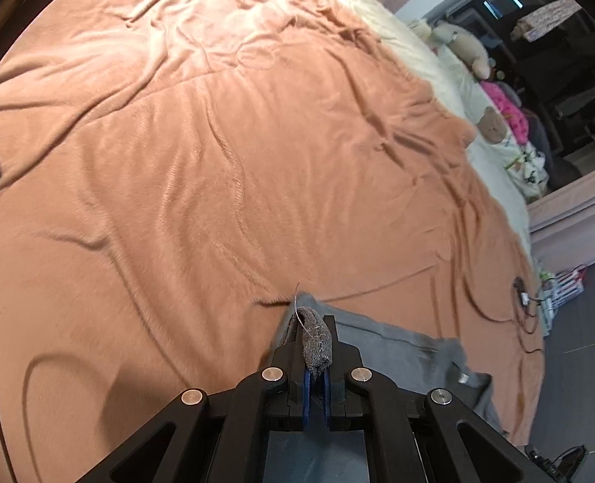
The rumpled orange fleece blanket located at 211,165 is at a depth of 208 mm.
As the crow flies, the spot at 360,280 to the rumpled orange fleece blanket located at 211,165 is 179 mm.
Looking through the camera, the spot at 476,278 is about 379 mm away.
